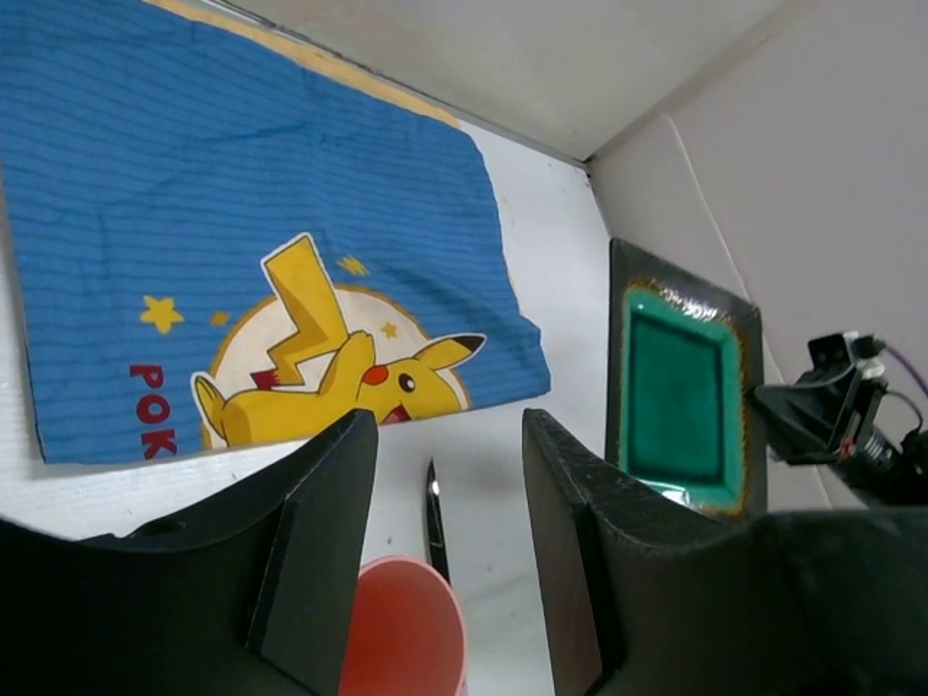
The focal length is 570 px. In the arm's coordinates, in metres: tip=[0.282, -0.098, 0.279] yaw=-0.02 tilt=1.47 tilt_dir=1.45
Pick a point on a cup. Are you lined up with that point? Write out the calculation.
Cup: pixel (408, 644)
Where the gripper would land, going straight down: (147, 568)
Error right in the picture ≈ 0.128 m
Error up in the picture ≈ -0.038 m
Picture right, in the arm's axes = (cos(yaw), sin(yaw)) = (cos(-0.02), sin(-0.02)) = (1.000, -0.020)
Picture up, in the arm's axes = (-sin(yaw), cos(yaw)) = (0.020, 1.000)
Move = error right × picture right + error up × picture up = 0.128 × (1.000, -0.020) + (-0.038) × (0.020, 1.000) = (0.127, -0.041) m
Target = tip + move = (0.282, -0.098) + (0.127, -0.041) = (0.409, -0.139) m
Length of the move = √(0.127² + (-0.041)²) = 0.133 m
Lined up (within 0.02 m)? 0.133 ≥ 0.02, so no
